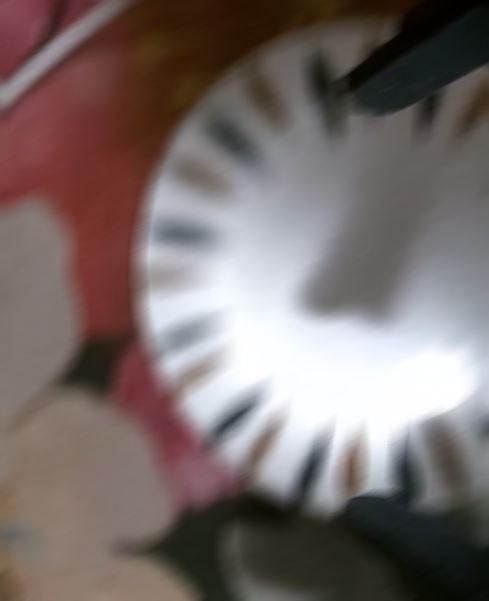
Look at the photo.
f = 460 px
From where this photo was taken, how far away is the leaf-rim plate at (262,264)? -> 7.5 inches.
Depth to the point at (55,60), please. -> 8.2 inches.
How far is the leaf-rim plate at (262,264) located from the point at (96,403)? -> 4.9 inches.
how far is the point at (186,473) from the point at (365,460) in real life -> 3.9 inches.
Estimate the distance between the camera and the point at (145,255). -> 7.3 inches.
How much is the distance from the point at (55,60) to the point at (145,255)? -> 5.1 inches.
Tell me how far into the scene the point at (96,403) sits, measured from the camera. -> 9.4 inches.
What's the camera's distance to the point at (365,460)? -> 7.6 inches.
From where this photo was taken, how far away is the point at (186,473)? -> 9.2 inches.
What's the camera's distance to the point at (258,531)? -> 9.1 inches.
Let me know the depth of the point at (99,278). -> 8.9 inches.
